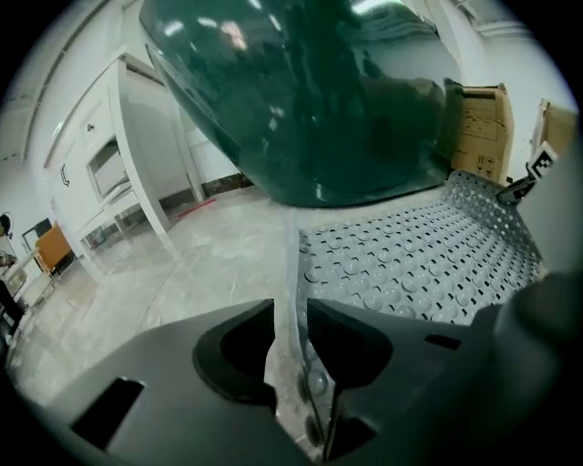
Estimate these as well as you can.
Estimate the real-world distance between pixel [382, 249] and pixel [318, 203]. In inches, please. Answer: 7.8
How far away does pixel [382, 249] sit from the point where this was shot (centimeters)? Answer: 19.1
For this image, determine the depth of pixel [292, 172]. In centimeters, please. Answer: 30.0
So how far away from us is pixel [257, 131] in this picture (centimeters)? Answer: 24.5
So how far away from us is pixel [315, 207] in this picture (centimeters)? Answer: 36.1
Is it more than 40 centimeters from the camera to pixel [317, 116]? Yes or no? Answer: no
